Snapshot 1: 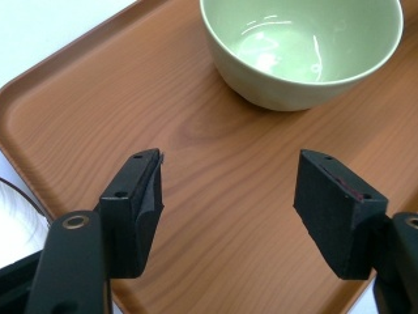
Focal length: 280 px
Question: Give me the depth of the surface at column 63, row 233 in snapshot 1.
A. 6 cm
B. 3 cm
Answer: A. 6 cm

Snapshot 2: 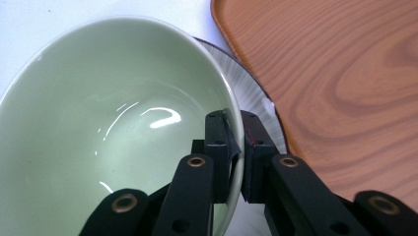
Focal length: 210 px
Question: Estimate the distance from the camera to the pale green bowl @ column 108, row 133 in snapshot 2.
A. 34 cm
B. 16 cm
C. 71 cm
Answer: B. 16 cm

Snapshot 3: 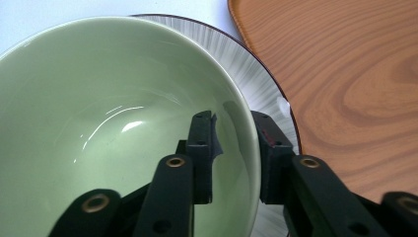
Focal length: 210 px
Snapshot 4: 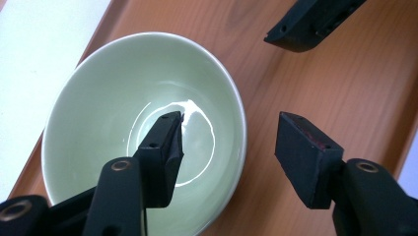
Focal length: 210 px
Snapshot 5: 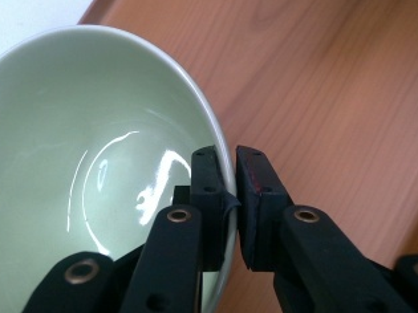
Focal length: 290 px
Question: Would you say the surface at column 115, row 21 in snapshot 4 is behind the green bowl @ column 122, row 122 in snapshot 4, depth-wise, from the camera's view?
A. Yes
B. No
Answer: A. Yes

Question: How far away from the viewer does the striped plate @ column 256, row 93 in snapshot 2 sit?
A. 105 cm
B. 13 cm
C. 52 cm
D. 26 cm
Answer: B. 13 cm

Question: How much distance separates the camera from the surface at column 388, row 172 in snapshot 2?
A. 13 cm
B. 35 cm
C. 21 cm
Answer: A. 13 cm

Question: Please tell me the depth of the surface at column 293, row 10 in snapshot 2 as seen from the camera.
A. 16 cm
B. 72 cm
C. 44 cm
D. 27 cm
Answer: A. 16 cm

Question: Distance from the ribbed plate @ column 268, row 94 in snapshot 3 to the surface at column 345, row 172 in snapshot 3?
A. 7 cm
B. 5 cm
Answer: A. 7 cm

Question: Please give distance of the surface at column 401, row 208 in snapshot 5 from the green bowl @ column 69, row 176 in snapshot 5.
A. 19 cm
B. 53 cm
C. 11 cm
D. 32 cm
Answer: A. 19 cm

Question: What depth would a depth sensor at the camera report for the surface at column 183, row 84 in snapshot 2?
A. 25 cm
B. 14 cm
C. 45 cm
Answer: B. 14 cm

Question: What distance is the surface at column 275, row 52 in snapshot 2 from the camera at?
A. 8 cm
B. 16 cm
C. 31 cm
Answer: B. 16 cm

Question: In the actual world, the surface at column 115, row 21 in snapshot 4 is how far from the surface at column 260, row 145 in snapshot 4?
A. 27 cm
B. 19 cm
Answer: B. 19 cm

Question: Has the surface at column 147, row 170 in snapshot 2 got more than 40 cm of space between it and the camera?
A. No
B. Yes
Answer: A. No

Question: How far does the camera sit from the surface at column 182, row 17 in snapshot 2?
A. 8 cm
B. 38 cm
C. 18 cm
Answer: C. 18 cm

